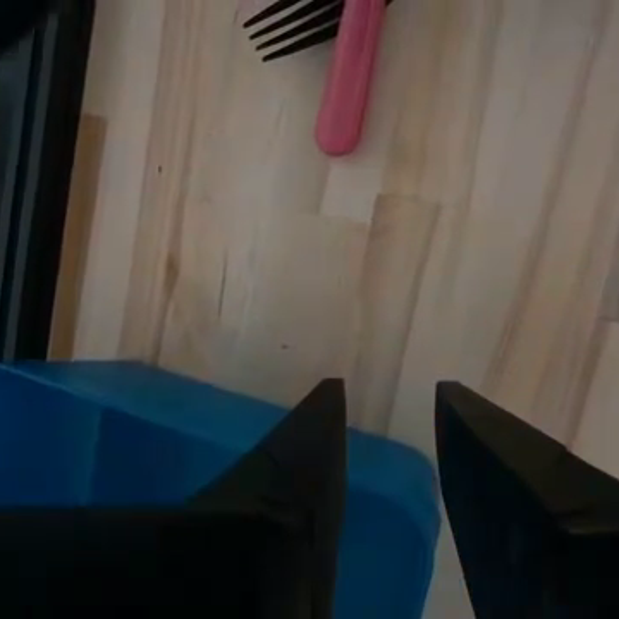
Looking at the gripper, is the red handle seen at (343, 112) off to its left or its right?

Left, judging by the image.

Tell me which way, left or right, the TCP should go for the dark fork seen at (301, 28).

For the dark fork seen at (301, 28), it's left.

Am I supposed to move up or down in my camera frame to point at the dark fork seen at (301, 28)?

Up, in its own frame.

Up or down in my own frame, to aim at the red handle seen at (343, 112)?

Nudge it up.

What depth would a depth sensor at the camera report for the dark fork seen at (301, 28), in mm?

Around 224 millimeters.

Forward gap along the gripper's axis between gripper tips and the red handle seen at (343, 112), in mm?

Around 135 millimeters forward.

